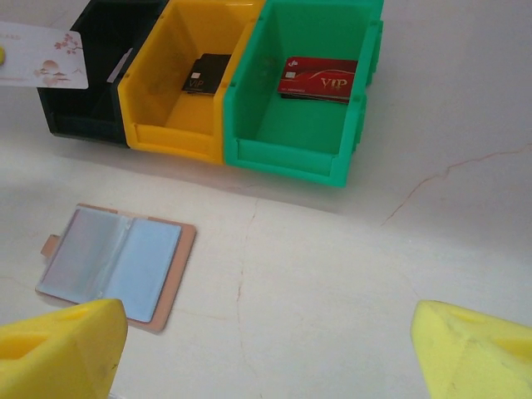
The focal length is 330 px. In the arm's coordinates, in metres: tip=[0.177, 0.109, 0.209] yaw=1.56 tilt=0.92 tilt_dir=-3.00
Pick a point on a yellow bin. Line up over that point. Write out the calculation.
Yellow bin: pixel (167, 120)
Going straight down, the gripper lands at: (313, 340)
Gap right in the image ≈ -0.164 m
Gap up in the image ≈ 0.246 m
Image right, in the arm's axes = (cos(yaw), sin(yaw)) = (cos(1.56), sin(1.56)) = (0.011, 1.000)
Image up, in the arm's axes = (-sin(yaw), cos(yaw)) = (-1.000, 0.011)
Move = gap right · image right + gap up · image up = -0.164 · (0.011, 1.000) + 0.246 · (-1.000, 0.011) = (-0.248, -0.161) m
Target = tip + move = (0.177, 0.109) + (-0.248, -0.161) = (-0.071, -0.052) m
Length of the move = √((-0.248)² + (-0.161)²) = 0.296 m
Already lined up (within 0.02 m)? 0.296 ≥ 0.02, so no
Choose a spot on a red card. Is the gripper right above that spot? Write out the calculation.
Red card: pixel (318, 78)
Going straight down, the gripper lands at: (313, 340)
Gap right in the image ≈ 0.021 m
Gap up in the image ≈ 0.267 m
Image right, in the arm's axes = (cos(yaw), sin(yaw)) = (cos(1.56), sin(1.56)) = (0.011, 1.000)
Image up, in the arm's axes = (-sin(yaw), cos(yaw)) = (-1.000, 0.011)
Move = gap right · image right + gap up · image up = 0.021 · (0.011, 1.000) + 0.267 · (-1.000, 0.011) = (-0.267, 0.024) m
Target = tip + move = (0.177, 0.109) + (-0.267, 0.024) = (-0.090, 0.133) m
Length of the move = √((-0.267)² + 0.024²) = 0.268 m
Lined up (within 0.02 m)? 0.268 ≥ 0.02, so no
